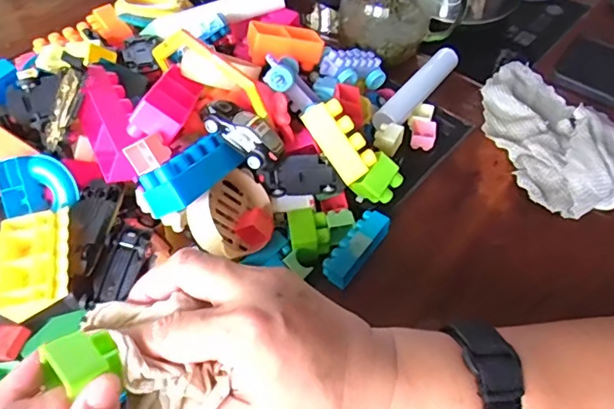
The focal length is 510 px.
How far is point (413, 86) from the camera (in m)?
0.462
